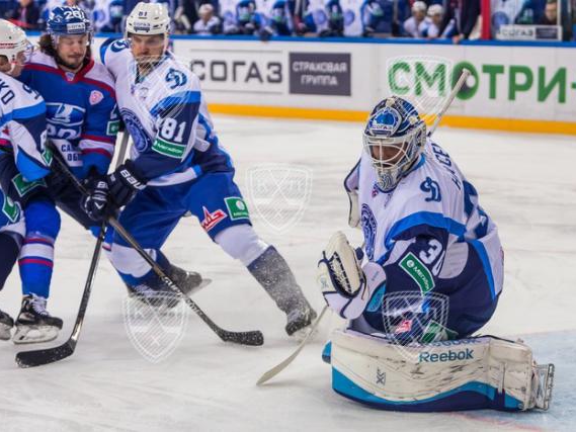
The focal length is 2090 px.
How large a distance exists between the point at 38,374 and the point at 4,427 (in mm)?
740

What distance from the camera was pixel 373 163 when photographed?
536 centimetres

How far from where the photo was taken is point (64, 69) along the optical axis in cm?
676

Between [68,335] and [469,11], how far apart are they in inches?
364

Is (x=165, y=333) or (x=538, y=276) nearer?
(x=165, y=333)

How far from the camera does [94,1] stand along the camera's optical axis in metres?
19.7

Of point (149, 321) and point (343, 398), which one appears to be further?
point (149, 321)

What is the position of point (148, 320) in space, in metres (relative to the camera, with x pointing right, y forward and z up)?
(-0.48, 7.19, -0.36)

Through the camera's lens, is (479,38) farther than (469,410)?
Yes

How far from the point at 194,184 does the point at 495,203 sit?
4.16 meters

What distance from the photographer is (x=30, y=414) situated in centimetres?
548

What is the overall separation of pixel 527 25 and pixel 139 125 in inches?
342

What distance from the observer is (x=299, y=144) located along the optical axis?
1484 cm

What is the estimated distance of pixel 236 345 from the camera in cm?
655

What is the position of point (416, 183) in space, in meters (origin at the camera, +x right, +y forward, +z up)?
(0.32, 5.27, 0.08)

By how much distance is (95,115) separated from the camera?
693cm

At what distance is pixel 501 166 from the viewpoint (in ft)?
42.2

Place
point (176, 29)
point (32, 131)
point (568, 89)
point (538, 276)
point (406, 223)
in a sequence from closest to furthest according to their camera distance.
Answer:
1. point (406, 223)
2. point (32, 131)
3. point (538, 276)
4. point (568, 89)
5. point (176, 29)

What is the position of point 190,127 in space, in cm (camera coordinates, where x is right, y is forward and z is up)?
(-31, 658, 28)

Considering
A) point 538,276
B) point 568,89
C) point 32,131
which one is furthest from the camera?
point 568,89

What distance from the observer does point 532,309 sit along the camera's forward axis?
7242mm

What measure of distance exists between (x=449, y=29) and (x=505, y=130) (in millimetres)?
907

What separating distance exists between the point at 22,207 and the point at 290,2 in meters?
11.1
